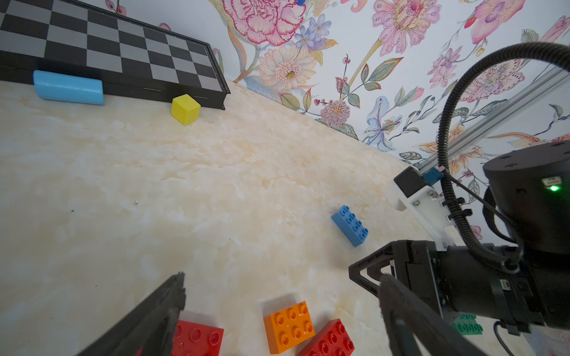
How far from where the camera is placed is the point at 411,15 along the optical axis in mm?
428

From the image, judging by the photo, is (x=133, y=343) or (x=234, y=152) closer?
(x=133, y=343)

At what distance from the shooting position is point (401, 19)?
43.3 cm

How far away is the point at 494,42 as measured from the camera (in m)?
0.484

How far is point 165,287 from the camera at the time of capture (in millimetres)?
83

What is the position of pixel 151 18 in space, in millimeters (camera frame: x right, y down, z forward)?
(-261, -291, 399)

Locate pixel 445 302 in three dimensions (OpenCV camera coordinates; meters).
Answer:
(0.141, 0.104, 0.172)

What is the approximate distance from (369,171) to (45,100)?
0.615 meters

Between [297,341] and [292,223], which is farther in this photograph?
[292,223]

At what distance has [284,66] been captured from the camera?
484 millimetres

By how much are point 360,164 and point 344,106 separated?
16.5 cm

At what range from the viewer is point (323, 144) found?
512 mm

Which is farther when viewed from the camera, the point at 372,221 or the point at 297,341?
the point at 372,221

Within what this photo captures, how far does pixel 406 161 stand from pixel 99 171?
88.2 centimetres

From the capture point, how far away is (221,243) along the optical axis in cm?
24.5

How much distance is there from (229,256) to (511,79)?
2.771ft

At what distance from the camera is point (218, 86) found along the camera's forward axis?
1.203ft
